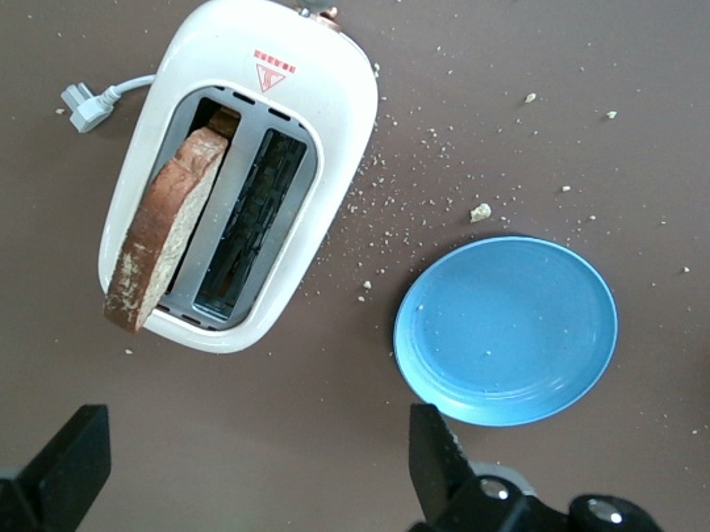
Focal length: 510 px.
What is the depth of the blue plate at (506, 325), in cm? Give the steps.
True size ≈ 19.7 cm
Edge pixels: (395, 331), (617, 331)
Apparent size = 617 − 395 = 222 px
Distance = focal length × true size / apparent size = 510 × 19.7 / 222 = 45.3 cm
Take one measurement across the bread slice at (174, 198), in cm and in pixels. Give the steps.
True size ≈ 11.7 cm
Edge pixels: (118, 324), (206, 127)
Apparent size = √((206 − 118)² + (324 − 127)²) = 216 px
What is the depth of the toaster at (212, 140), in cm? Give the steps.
True size ≈ 12.7 cm
Edge pixels: (141, 112), (343, 194)
Apparent size = √((343 − 141)² + (194 − 112)²) = 218 px
Distance = focal length × true size / apparent size = 510 × 12.7 / 218 = 29.7 cm
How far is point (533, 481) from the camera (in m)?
0.54
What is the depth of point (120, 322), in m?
0.26
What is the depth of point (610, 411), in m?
0.51
